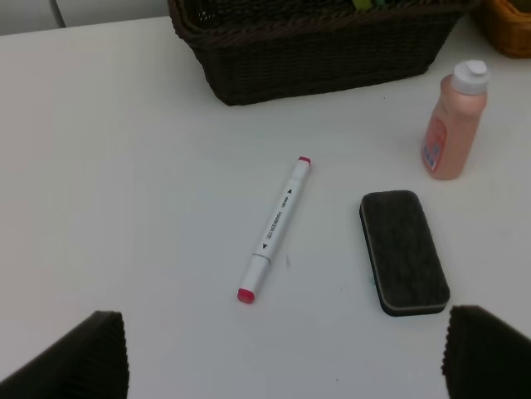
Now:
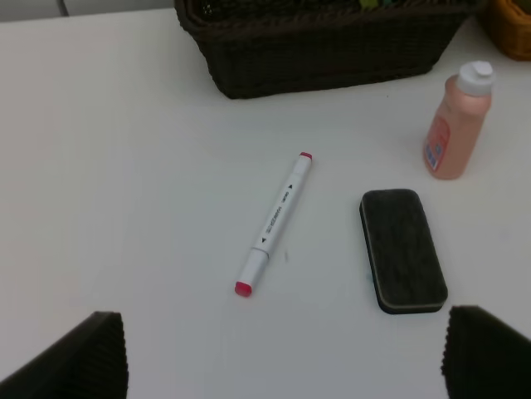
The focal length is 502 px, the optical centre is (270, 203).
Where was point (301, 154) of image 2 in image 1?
[300, 158]
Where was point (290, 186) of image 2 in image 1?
[290, 191]
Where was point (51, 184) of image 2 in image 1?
[51, 195]
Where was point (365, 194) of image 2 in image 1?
[364, 197]
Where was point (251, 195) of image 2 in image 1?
[251, 201]
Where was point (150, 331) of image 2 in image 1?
[153, 340]
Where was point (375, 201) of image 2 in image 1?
[374, 203]
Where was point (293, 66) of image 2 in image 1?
[289, 71]
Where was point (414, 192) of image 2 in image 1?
[413, 193]
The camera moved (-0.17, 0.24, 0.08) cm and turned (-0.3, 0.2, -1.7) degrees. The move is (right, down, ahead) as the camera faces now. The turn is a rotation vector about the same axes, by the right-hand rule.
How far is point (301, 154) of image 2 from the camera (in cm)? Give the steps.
Same point in image 1: (300, 158)
Lens distortion: small
With the camera's turn undone = (300, 158) rotated by (0.3, -0.2, 1.7) degrees = (300, 156)
Shift in y = 156 − 154 = 2 px, too small to triangulate
Depth by eye ≈ 46.6 cm
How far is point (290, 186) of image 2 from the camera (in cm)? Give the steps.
Same point in image 1: (290, 191)
Lens distortion: small
With the camera's turn undone = (290, 191) rotated by (0.3, -0.2, 1.7) degrees = (289, 189)
Shift in y = 189 − 186 = 3 px, too small to triangulate
Depth by eye ≈ 44.1 cm
